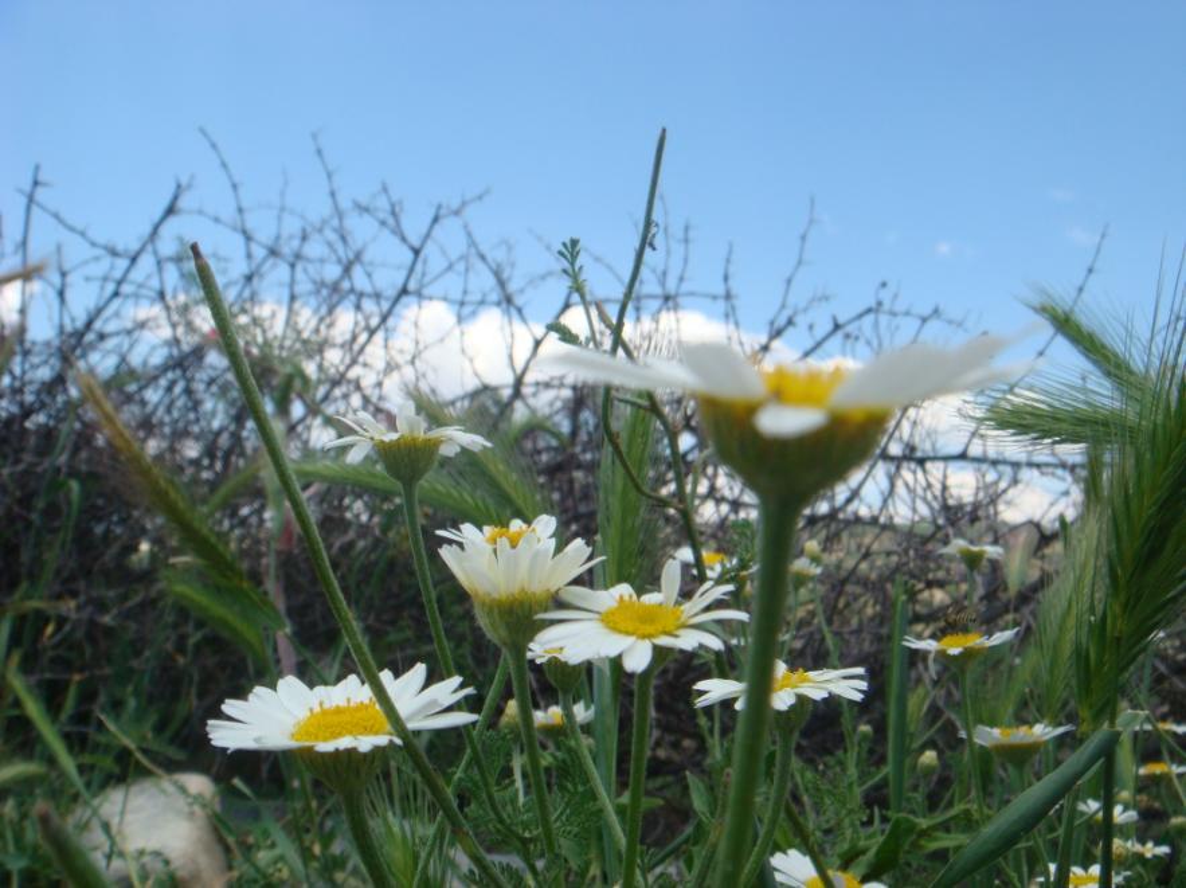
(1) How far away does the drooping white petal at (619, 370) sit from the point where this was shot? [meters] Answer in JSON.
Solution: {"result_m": 0.148}
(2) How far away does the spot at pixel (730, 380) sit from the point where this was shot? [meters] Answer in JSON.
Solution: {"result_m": 0.148}
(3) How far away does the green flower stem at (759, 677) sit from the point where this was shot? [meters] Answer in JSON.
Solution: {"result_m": 0.153}
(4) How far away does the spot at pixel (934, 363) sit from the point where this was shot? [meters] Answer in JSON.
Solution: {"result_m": 0.147}
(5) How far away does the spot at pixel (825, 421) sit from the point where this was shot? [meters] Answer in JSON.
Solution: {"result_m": 0.149}
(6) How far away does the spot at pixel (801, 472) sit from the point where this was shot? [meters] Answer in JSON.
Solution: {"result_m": 0.154}
